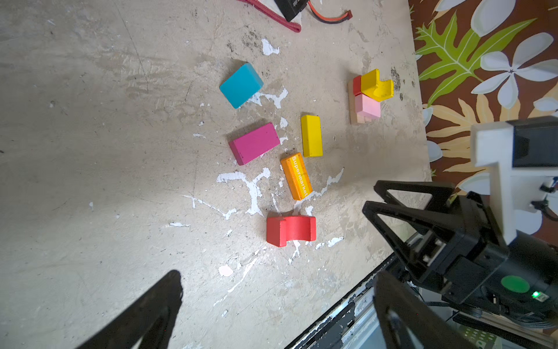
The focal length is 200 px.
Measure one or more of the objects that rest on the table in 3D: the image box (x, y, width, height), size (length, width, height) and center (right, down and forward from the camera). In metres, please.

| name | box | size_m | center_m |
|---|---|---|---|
| blue block | [220, 63, 44, 45] | [0.034, 0.030, 0.028] | [-0.044, -0.096, 0.230] |

